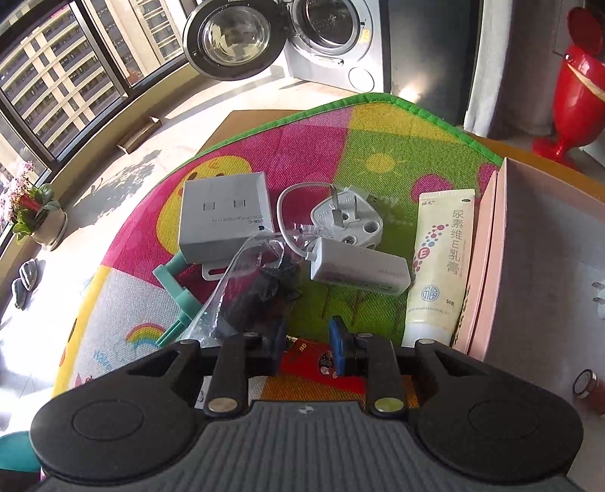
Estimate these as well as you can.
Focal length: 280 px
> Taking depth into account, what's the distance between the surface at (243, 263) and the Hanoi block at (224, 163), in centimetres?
no Hanoi block visible
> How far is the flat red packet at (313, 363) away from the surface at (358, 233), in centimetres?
8.7 cm
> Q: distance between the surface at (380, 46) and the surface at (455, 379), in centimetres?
121.6 cm
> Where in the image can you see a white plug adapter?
(347, 221)
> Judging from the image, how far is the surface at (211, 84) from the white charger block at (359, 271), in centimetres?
197.1 cm
